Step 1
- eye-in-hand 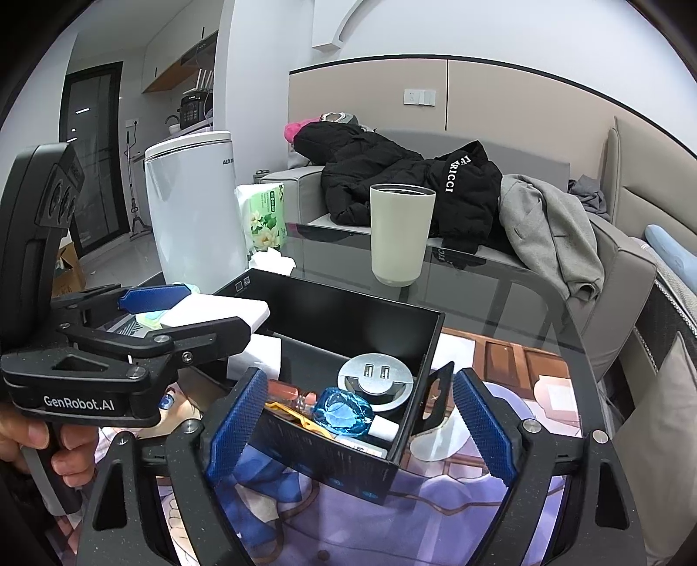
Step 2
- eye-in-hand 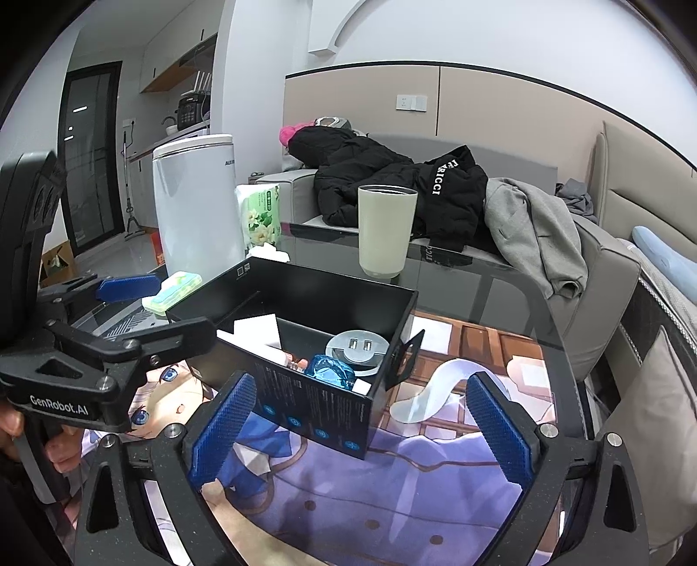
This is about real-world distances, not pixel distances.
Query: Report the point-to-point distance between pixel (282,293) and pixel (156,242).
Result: About 141.6 centimeters
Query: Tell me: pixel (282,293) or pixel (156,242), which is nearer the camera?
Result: Pixel (282,293)
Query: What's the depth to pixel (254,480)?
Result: About 14.0 centimeters
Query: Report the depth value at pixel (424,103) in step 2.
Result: About 111.0 centimeters
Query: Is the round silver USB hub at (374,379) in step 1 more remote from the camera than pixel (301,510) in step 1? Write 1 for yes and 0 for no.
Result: 1
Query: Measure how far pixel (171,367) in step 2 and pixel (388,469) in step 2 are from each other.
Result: About 22.2 centimeters
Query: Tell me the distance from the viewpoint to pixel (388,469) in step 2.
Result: About 15.6 centimeters
